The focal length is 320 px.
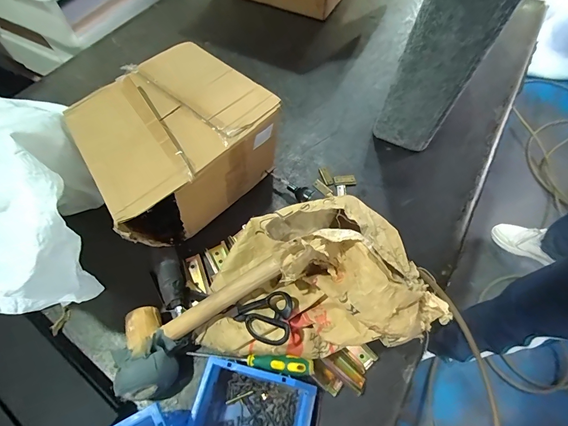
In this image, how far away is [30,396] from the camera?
510 millimetres

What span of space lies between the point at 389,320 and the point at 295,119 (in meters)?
0.612

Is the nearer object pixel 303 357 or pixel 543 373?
pixel 303 357

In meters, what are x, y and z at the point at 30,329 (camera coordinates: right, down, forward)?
(-0.438, 0.201, 0.551)

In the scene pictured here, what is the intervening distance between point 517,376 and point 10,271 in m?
1.304

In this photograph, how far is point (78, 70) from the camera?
1.000 metres

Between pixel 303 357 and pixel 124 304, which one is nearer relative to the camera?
pixel 303 357

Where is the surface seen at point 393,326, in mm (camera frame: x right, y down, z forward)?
(140, 145, 409)

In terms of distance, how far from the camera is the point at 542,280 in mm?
586

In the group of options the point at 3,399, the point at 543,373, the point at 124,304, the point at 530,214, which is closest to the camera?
the point at 3,399

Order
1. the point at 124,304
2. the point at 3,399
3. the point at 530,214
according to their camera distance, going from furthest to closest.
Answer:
1. the point at 530,214
2. the point at 124,304
3. the point at 3,399

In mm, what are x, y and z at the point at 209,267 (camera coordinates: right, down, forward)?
(-154, 113, 662)

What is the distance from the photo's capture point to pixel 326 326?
0.493 metres

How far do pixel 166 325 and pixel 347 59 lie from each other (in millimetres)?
921

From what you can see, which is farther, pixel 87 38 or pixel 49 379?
pixel 87 38

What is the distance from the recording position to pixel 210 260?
0.667 m

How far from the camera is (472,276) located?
46.34 inches

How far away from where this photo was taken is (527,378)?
992 mm

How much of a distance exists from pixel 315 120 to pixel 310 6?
0.471m

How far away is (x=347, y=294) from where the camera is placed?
0.423 metres

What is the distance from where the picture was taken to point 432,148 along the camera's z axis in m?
0.836

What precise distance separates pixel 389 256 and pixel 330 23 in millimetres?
991

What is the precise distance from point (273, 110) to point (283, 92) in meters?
0.336
